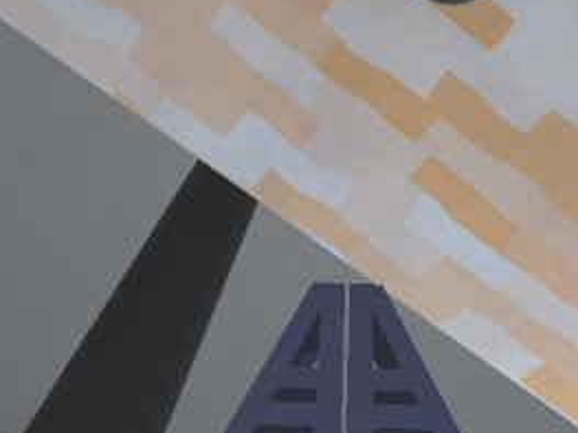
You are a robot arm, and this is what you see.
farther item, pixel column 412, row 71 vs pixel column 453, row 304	pixel column 453, row 304
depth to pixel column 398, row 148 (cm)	36.6
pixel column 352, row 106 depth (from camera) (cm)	36.0
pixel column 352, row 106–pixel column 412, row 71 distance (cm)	3.3
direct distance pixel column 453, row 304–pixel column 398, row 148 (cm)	9.5
